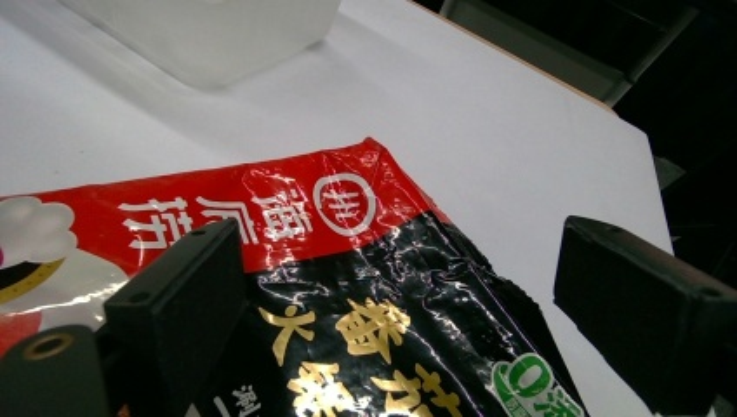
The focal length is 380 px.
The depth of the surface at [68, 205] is 101 millimeters.
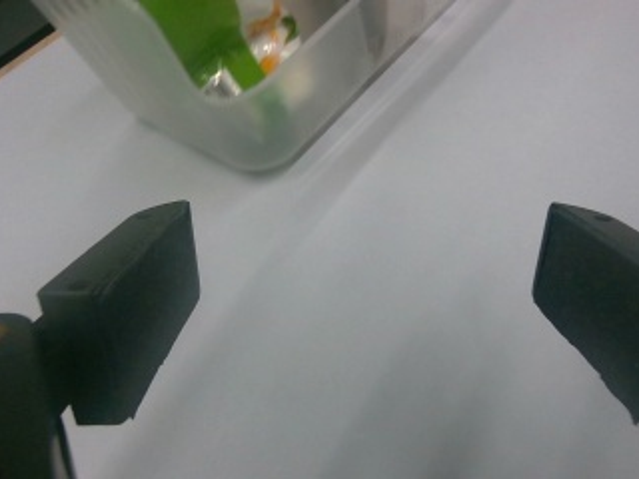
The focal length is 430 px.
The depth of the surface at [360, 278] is 167 millimeters.
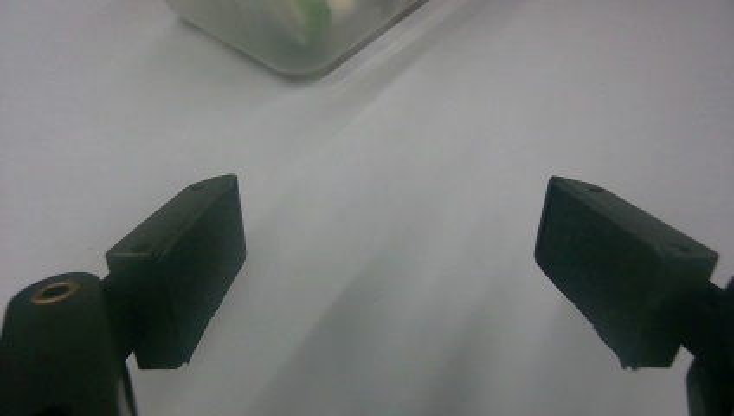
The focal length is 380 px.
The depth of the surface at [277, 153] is 169 millimeters.
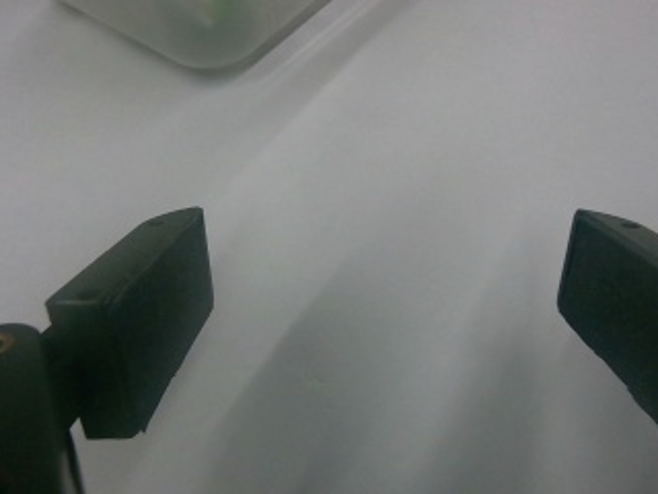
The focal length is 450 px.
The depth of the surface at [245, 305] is 127 millimeters.
